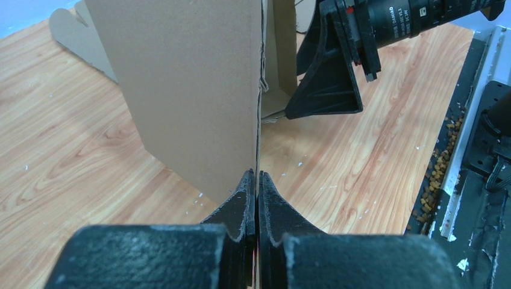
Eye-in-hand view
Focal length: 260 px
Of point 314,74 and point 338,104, point 338,104 is lower.
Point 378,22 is sixteen centimetres above the work surface.
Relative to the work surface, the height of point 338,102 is ten centimetres.
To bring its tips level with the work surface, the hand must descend fifteen centimetres.
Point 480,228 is zero centimetres above the work surface.
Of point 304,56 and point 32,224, point 304,56 is higher.
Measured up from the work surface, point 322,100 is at ten centimetres.
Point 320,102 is nine centimetres above the work surface.
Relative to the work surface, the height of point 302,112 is eight centimetres.
